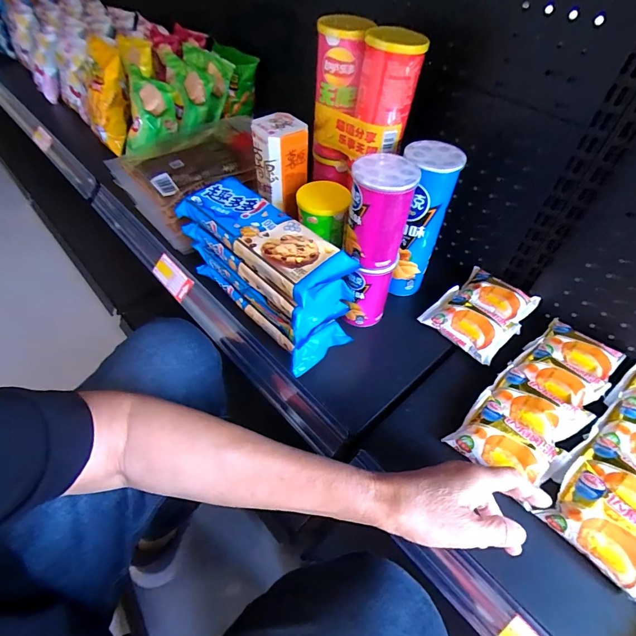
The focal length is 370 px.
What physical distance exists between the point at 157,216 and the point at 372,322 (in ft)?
1.138

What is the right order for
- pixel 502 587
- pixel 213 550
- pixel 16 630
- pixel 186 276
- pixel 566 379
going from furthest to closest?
1. pixel 213 550
2. pixel 186 276
3. pixel 566 379
4. pixel 502 587
5. pixel 16 630

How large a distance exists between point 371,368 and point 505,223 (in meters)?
0.284

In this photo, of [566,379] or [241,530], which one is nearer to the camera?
[566,379]

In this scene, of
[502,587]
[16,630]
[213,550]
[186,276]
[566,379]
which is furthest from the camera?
[213,550]

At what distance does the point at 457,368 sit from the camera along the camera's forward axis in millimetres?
498

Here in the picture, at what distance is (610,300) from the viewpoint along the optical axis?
47.3 centimetres

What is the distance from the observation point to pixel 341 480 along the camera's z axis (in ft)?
0.975

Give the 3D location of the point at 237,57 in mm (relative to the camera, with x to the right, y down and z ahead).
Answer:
(-154, -501, 717)

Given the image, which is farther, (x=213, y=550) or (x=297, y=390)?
(x=213, y=550)

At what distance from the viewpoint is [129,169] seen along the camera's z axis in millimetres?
561

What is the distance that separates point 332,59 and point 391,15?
0.384 feet

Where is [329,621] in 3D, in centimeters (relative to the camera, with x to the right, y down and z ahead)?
(0.9, 23.2, 28.5)

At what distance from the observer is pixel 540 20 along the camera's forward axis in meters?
0.388

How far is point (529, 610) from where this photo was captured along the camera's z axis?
34.3cm

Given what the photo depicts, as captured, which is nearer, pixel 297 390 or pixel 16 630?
pixel 16 630

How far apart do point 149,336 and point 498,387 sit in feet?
1.353

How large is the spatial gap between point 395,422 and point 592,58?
1.425ft

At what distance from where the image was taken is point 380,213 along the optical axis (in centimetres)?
39.4

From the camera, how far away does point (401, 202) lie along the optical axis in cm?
39.0

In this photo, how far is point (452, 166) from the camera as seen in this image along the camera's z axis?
424 mm

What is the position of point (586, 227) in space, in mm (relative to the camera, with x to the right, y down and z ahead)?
(328, -111, 456)

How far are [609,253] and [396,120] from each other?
0.303m
